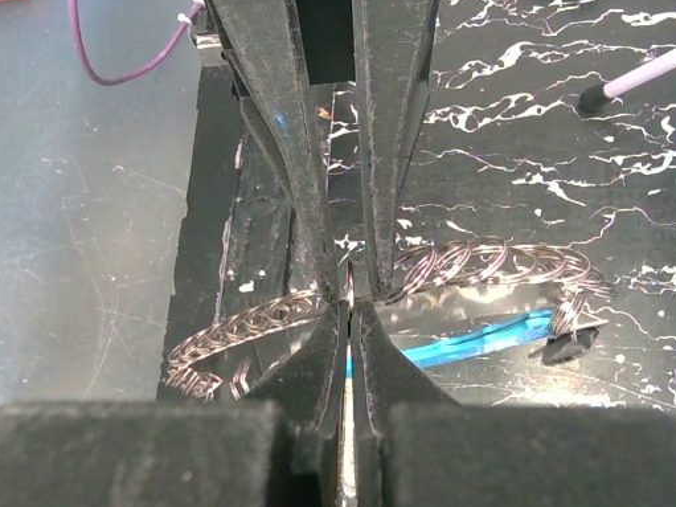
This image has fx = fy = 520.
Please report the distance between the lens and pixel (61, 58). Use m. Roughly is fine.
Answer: Pixel (61, 58) sits 0.65 m from the camera.
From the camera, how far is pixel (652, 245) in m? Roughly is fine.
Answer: The depth of pixel (652, 245) is 0.42 m.
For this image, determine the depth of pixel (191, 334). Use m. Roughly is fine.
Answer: The distance between the lens and pixel (191, 334) is 0.51 m.
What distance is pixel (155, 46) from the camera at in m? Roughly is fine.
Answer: The depth of pixel (155, 46) is 0.61 m.
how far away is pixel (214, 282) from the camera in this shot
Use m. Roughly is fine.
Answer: Pixel (214, 282) appears at a camera distance of 0.52 m.
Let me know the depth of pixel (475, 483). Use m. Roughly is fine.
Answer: In this image, the depth of pixel (475, 483) is roughly 0.03 m.
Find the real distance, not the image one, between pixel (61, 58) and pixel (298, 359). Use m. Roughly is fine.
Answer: The vector from pixel (61, 58) to pixel (298, 359) has a length of 0.70 m.
